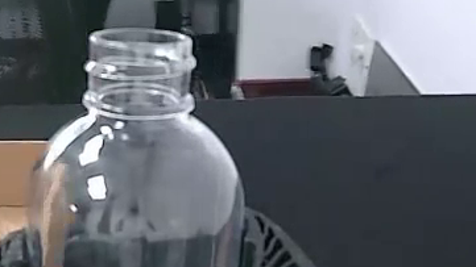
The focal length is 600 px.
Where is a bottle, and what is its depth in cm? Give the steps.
Position in the image: (136, 197)
Edge pixels: (41, 242), (240, 242)
Size in pixels = 240 - 41 = 199 px
True size ≈ 3.8 cm
Distance = focal length * true size / size in pixels = 600 * 3.8 / 199 = 11.5 cm
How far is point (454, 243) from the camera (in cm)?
33.4
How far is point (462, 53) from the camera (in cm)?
103.4
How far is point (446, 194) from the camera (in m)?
0.369
